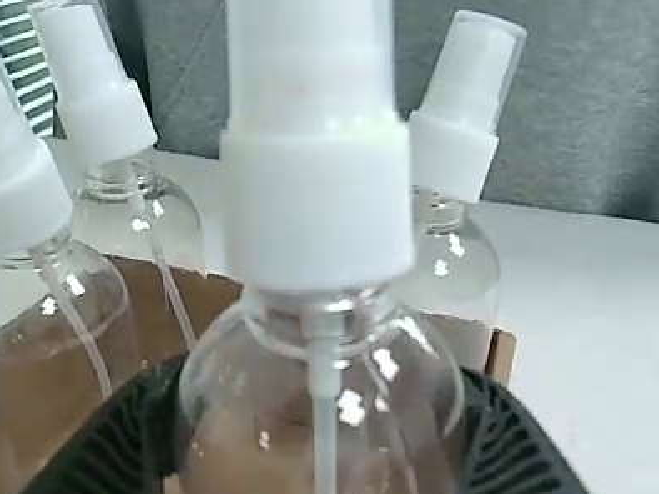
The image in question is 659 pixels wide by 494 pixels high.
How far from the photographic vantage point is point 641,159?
1.325 ft

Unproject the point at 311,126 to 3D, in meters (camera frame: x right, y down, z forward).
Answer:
(-0.002, -0.015, 0.092)

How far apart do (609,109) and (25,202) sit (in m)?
0.32

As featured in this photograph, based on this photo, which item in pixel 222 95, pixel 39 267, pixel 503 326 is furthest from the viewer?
pixel 222 95

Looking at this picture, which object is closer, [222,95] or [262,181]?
[262,181]

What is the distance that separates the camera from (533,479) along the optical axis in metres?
0.10

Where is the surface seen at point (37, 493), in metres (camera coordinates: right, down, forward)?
(-0.037, 0.032, 0.095)

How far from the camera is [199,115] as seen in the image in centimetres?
48.3

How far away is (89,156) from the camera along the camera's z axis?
7.96 inches

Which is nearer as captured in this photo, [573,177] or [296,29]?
[296,29]

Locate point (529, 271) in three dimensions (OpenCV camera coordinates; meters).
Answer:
(0.102, 0.012, 0.382)

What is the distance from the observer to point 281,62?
0.301 feet

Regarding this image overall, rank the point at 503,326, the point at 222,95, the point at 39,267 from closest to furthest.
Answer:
1. the point at 39,267
2. the point at 503,326
3. the point at 222,95

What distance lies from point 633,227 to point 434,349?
1.145 feet

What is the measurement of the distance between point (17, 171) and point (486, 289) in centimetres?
12.4

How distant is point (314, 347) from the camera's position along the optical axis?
0.10 m

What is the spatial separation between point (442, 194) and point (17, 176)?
0.10 meters

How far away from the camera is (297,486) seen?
4.20 inches

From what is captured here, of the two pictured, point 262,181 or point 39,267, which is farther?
point 39,267

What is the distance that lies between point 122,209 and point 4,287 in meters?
0.05

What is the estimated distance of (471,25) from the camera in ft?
0.60

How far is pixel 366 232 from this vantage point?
97 millimetres
